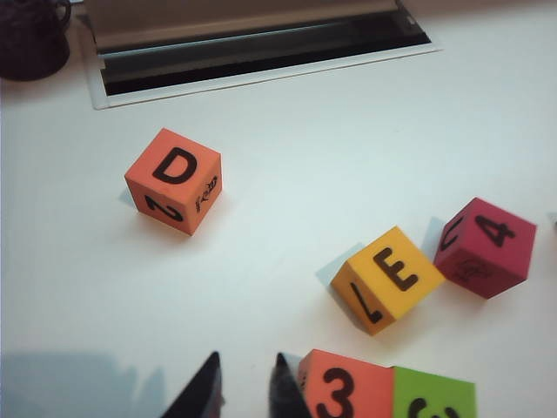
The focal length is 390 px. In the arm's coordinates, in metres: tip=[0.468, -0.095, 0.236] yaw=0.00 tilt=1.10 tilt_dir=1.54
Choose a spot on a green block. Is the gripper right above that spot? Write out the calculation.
Green block: pixel (424, 395)
Going straight down, the gripper lands: below the picture
Error right in the picture ≈ 0.101 m
Error up in the picture ≈ 0.019 m
Picture right, in the arm's axes = (cos(yaw), sin(yaw)) = (cos(0.00), sin(0.00)) = (1.000, 0.000)
Picture up, in the arm's axes = (-sin(yaw), cos(yaw)) = (0.000, 1.000)
Move = error right × picture right + error up × picture up = 0.101 × (1.000, 0.000) + 0.019 × (0.000, 1.000) = (0.101, 0.019) m
Goal = tip + move = (0.468, -0.095) + (0.101, 0.019) = (0.569, -0.076) m
Length of the move = √(0.101² + 0.019²) = 0.103 m
Lined up (within 0.02 m)? 0.103 ≥ 0.02, so no
